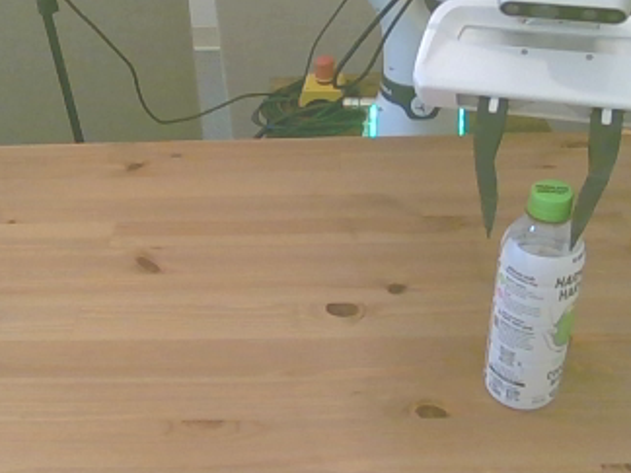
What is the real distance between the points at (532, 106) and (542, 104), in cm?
0.7
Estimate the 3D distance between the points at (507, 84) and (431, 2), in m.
0.183
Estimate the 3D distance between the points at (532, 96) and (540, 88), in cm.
0.7
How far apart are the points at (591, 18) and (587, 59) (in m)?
0.030
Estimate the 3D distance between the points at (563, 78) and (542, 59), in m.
0.021
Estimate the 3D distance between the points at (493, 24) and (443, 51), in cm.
4.2
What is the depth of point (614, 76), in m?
0.527
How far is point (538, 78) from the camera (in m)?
0.539
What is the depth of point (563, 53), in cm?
54.1
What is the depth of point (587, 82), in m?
0.530
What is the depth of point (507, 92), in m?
0.543
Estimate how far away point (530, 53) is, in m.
0.547
